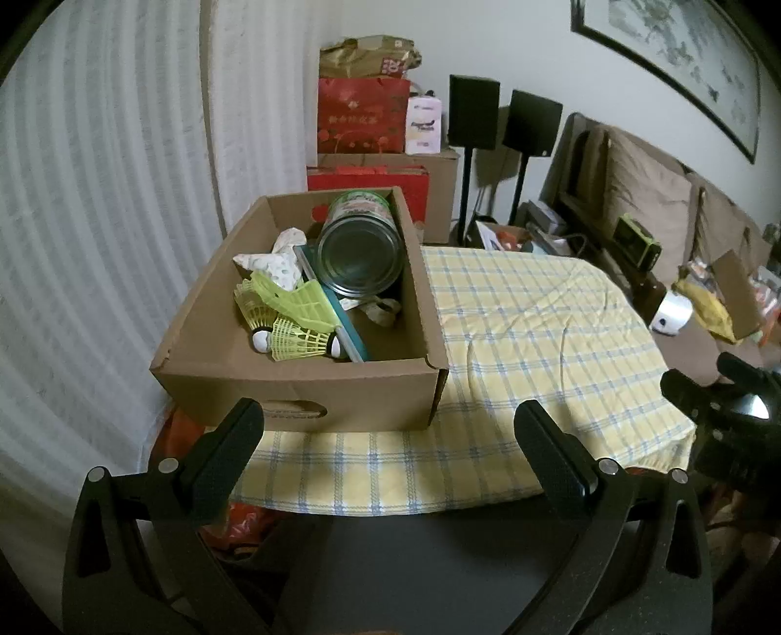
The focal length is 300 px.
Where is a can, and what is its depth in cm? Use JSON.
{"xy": [359, 250], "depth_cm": 34.0}
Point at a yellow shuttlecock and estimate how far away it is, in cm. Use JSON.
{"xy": [258, 316], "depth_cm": 32.2}
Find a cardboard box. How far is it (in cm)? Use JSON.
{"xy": [207, 365], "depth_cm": 19.9}
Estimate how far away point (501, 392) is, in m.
0.280
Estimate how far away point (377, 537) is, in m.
0.187
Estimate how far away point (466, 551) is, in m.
0.175
